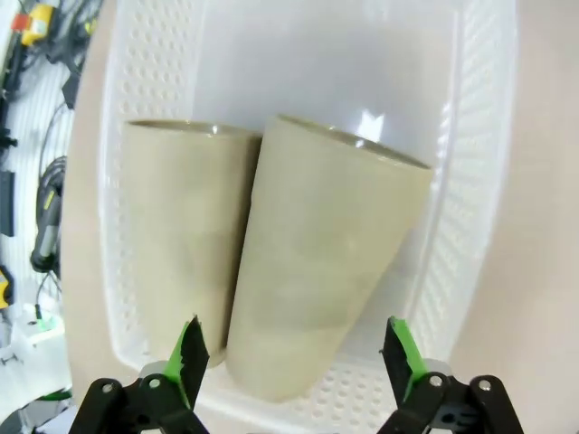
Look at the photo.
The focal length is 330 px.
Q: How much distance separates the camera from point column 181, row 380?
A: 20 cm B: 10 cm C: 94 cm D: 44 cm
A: B
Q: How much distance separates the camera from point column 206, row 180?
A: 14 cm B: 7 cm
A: A
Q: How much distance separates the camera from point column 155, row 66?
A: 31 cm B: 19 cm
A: B
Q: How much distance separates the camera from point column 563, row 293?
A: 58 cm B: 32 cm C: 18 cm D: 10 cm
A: C
